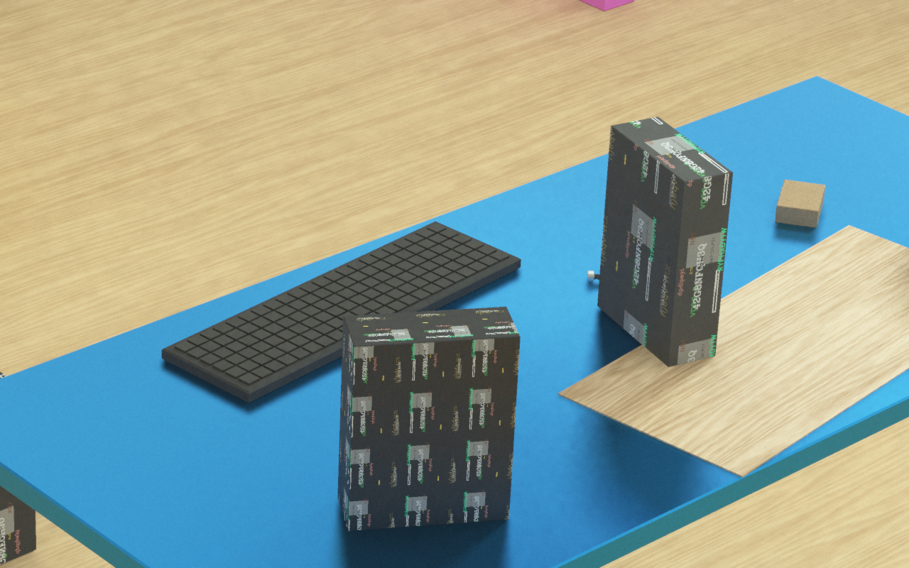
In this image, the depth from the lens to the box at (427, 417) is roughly 2.90 m.
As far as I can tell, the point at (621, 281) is 3.31 m from the camera.
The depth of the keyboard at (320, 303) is 3.31 m.
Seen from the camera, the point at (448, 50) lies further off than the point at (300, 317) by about 2.78 m.
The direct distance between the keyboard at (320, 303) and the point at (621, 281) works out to 0.33 m.
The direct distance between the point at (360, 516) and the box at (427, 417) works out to 0.12 m.
